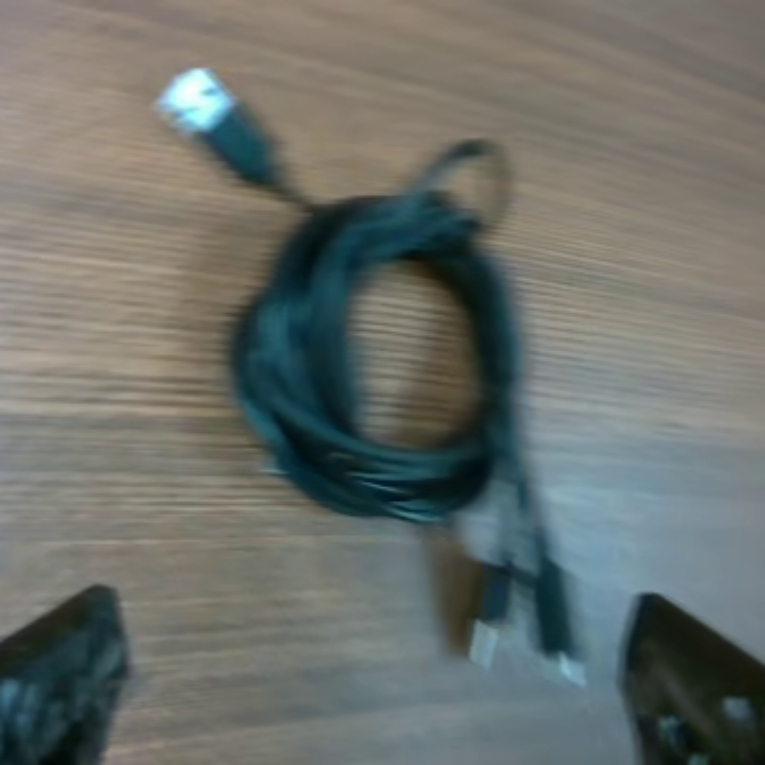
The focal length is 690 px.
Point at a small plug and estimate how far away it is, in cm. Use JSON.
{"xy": [496, 574], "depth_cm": 21.2}
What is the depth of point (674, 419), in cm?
25.2
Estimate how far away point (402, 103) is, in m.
0.23
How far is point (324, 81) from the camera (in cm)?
21.4
